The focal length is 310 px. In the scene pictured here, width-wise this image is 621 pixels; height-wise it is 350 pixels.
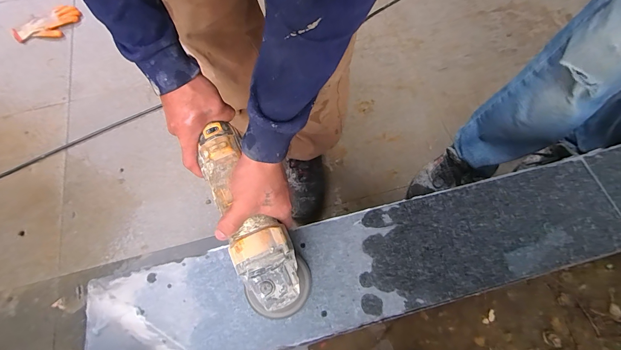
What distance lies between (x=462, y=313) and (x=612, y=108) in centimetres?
61.3

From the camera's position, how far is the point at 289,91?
31.2 cm

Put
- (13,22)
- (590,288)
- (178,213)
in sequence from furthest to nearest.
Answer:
(13,22)
(178,213)
(590,288)

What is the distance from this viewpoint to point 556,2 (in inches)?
47.14

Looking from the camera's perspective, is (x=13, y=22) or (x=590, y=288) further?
(x=13, y=22)

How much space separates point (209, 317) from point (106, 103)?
3.088ft

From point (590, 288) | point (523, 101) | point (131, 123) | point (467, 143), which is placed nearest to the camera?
point (590, 288)

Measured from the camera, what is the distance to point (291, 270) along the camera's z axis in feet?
1.231

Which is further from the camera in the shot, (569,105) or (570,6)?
(570,6)

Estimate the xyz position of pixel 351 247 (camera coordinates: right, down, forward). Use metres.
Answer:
(0.059, 0.106, 0.452)

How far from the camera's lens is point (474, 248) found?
17.60 inches

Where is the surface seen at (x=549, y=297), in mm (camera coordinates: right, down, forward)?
(389, 199, 505)

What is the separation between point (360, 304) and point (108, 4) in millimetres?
450

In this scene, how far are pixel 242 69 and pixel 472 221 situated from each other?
1.774ft

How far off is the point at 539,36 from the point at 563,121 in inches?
31.38

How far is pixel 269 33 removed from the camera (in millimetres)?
295

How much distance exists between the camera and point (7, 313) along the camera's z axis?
2.573ft

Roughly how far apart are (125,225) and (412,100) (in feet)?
3.125

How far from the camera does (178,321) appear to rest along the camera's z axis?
0.414 metres

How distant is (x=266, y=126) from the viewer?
1.061ft

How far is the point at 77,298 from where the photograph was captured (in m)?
0.808

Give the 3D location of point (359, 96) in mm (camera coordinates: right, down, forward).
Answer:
(169, -269, 1062)

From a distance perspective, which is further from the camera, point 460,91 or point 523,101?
point 460,91
